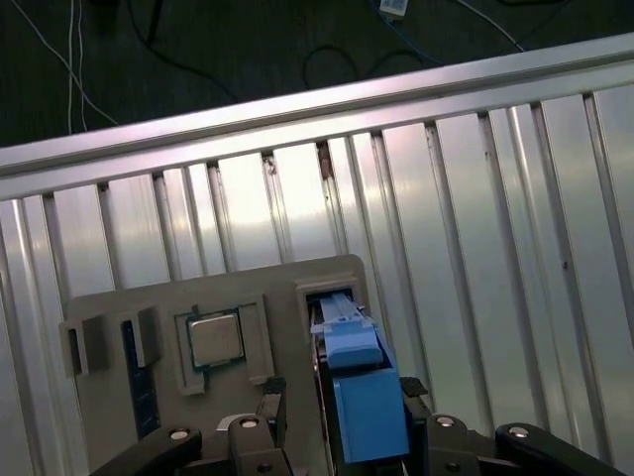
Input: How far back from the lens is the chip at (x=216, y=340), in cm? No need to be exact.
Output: Roughly 26 centimeters from the viewpoint.
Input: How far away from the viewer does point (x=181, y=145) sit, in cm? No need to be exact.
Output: Point (x=181, y=145) sits about 28 centimeters away.
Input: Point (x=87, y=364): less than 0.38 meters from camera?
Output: yep
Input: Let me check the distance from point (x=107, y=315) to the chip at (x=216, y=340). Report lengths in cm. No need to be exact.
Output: Around 8 centimeters.
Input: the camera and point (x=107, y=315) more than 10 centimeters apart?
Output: yep
